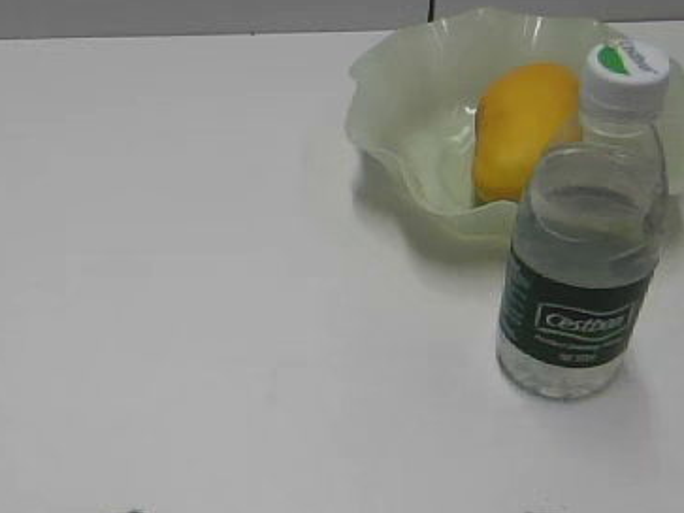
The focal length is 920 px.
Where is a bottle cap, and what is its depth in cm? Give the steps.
Position in the image: (622, 85)
Edge pixels: (583, 70), (665, 88)
Size in the image = sqrt((665 - 583)**2 + (88 - 70)**2) = 84 px
Physical size ~ 3.0 cm
Distance from the camera = focal length * physical size / size in the image = 920 * 3.0 / 84 = 32.9 cm
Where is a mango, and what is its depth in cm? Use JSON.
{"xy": [530, 102], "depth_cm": 53.7}
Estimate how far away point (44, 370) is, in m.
0.475
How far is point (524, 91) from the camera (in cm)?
54.5
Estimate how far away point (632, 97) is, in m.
0.345
